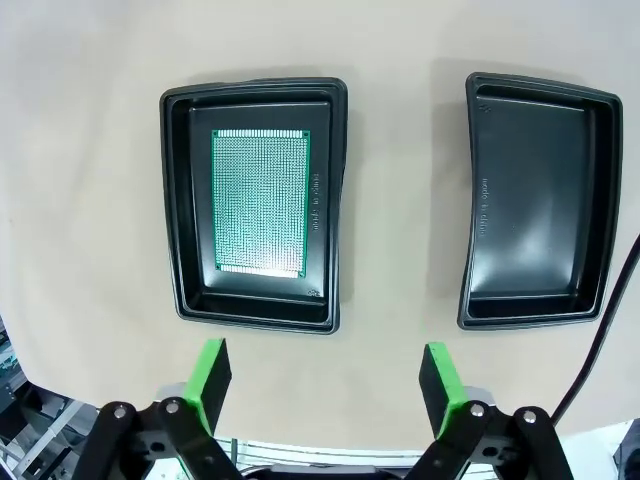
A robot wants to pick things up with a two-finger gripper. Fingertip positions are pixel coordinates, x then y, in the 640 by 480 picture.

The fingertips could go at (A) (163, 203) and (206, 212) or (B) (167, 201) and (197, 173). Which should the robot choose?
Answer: A

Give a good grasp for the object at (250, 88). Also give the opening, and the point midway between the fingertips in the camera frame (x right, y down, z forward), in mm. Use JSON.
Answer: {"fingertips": [[316, 209], [355, 211]], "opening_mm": 29, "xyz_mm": [12, -30, 268]}

